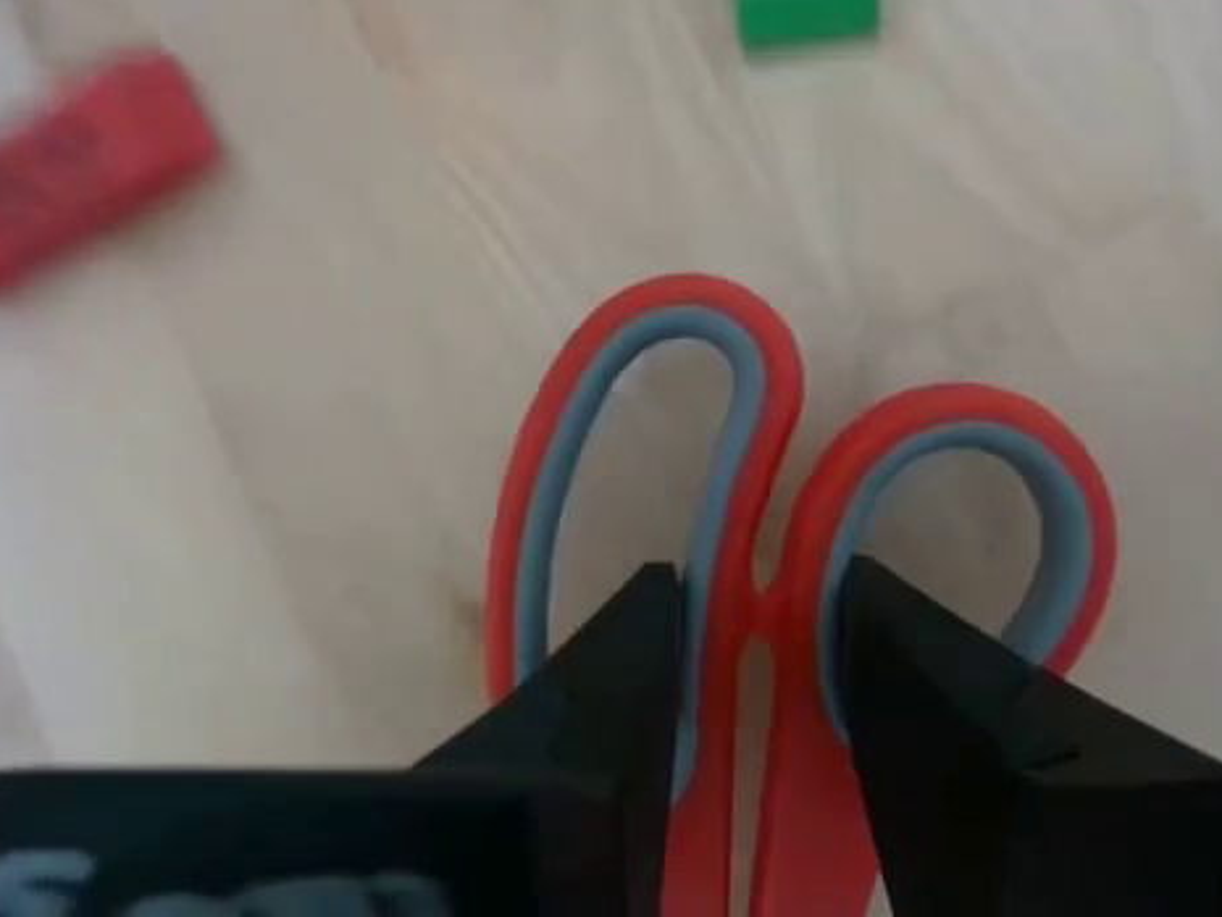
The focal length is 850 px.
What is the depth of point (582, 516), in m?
0.12
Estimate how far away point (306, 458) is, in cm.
12.7
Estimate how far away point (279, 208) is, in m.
0.13
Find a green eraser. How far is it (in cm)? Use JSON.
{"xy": [831, 19], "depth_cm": 11.8}
